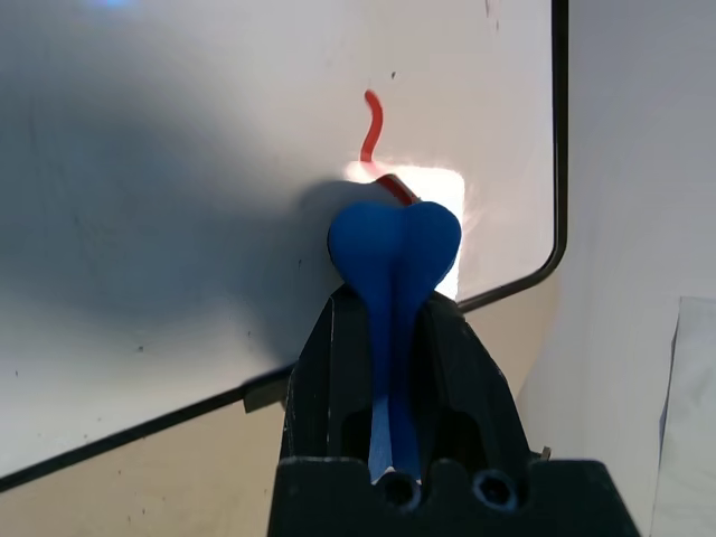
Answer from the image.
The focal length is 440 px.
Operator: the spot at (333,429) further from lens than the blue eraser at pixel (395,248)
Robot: No.
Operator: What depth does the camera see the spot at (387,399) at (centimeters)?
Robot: 10.5 centimeters.
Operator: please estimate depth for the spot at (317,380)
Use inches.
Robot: 3.3 inches.
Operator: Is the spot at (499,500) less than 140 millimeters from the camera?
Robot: Yes.
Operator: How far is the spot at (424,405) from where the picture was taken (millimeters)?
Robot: 89 millimeters.
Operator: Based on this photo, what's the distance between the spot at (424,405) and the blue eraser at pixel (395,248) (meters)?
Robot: 0.037 meters.
